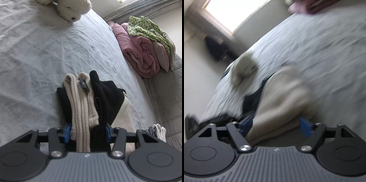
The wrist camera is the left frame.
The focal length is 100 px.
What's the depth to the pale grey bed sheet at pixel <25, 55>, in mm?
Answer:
140 mm
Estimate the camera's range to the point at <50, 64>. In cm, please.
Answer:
17.8 cm
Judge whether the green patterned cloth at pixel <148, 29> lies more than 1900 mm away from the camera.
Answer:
no
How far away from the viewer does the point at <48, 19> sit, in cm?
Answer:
23.1 cm
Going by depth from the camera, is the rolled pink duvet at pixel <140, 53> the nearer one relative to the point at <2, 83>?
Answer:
no
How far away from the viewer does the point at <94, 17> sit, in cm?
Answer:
77.4 cm
